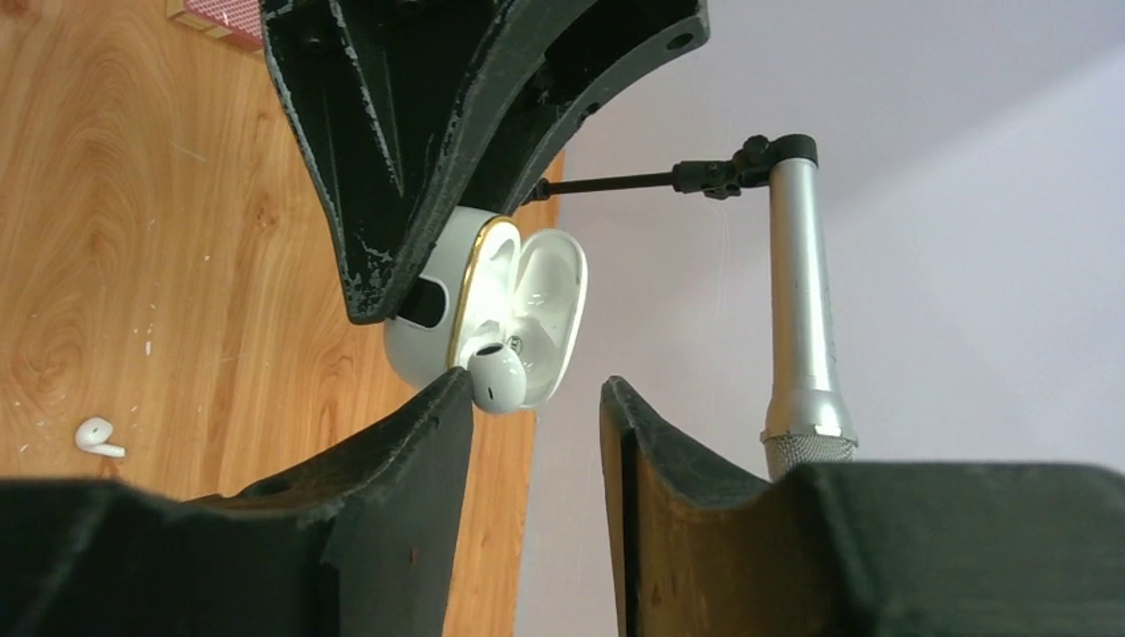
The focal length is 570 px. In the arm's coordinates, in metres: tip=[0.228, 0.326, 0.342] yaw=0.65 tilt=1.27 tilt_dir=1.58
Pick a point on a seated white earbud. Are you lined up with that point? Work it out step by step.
Seated white earbud: at (498, 372)
Going straight down, the gripper lands at: (523, 383)
Gap right in the picture ≈ -0.007 m
Gap up in the picture ≈ 0.004 m
Picture right, in the arm's axes = (cos(yaw), sin(yaw)) = (cos(0.65), sin(0.65)) = (0.796, 0.605)
Picture up, in the arm's axes = (-sin(yaw), cos(yaw)) = (-0.605, 0.796)
Move = gap right * picture right + gap up * picture up = -0.007 * (0.796, 0.605) + 0.004 * (-0.605, 0.796) = (-0.008, -0.001) m
Goal = tip + move = (0.228, 0.326) + (-0.008, -0.001) = (0.220, 0.325) m
Length of the move = sqrt((-0.008)^2 + (-0.001)^2) = 0.008 m
Lined up (within 0.02 m)? 0.008 < 0.02, so yes
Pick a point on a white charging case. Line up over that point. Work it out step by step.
White charging case: at (498, 292)
Going straight down, the gripper lands at: (523, 383)
Gap right in the picture ≈ -0.005 m
Gap up in the picture ≈ 0.024 m
Picture right, in the arm's axes = (cos(yaw), sin(yaw)) = (cos(0.65), sin(0.65)) = (0.796, 0.605)
Picture up, in the arm's axes = (-sin(yaw), cos(yaw)) = (-0.605, 0.796)
Move = gap right * picture right + gap up * picture up = -0.005 * (0.796, 0.605) + 0.024 * (-0.605, 0.796) = (-0.018, 0.016) m
Goal = tip + move = (0.228, 0.326) + (-0.018, 0.016) = (0.210, 0.342) m
Length of the move = sqrt((-0.018)^2 + 0.016^2) = 0.024 m
Lined up before moving (within 0.02 m)? 0.024 >= 0.02, so no
